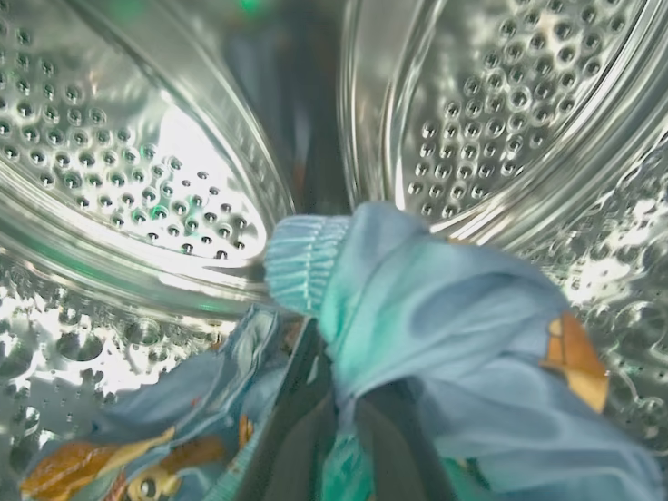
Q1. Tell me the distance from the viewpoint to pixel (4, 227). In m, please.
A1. About 0.29 m.

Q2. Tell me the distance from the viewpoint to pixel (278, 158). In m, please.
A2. About 0.30 m.

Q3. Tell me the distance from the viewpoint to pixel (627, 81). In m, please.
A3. About 0.27 m.

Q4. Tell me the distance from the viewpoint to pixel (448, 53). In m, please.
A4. About 0.28 m.

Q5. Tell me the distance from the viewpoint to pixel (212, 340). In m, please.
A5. About 0.32 m.

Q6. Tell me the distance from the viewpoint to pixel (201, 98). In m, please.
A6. About 0.28 m.

